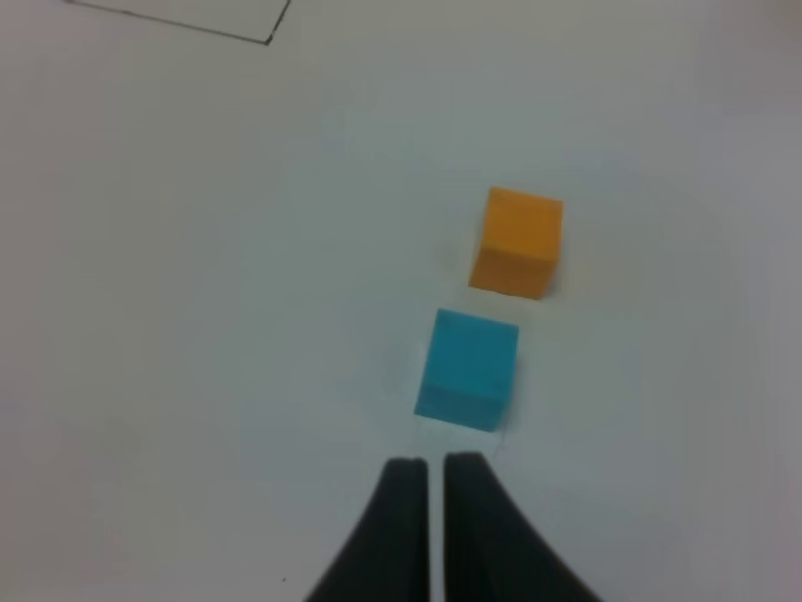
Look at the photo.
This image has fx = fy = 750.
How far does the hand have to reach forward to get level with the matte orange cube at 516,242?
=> 10.6in
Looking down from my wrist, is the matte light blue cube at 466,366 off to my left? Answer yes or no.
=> no
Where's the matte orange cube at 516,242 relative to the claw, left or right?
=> right
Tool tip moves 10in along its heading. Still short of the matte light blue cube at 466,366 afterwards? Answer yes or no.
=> no
